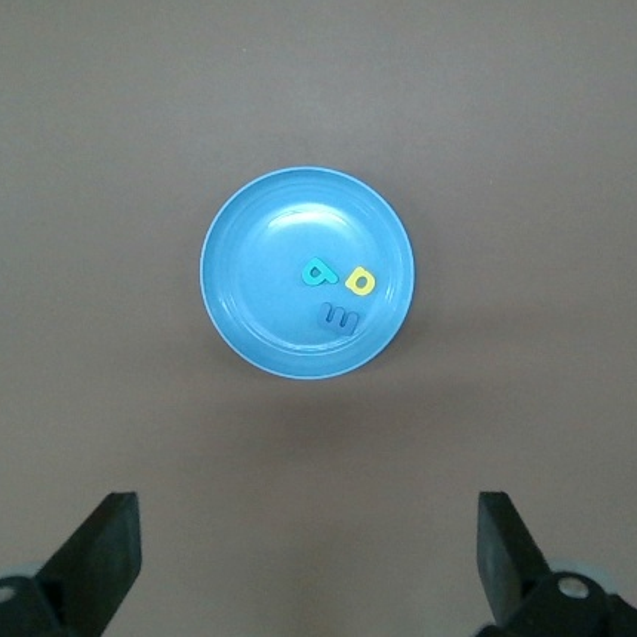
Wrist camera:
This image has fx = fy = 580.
- What would it take, sideways and vertically, for the arm to point at the blue plate @ 262,245? Roughly is fine.
- left: 0.07 m; up: 0.07 m
- Tell me the along-axis distance from the gripper's tips to the blue plate @ 262,245. Roughly is fine.
- approx. 0.39 m
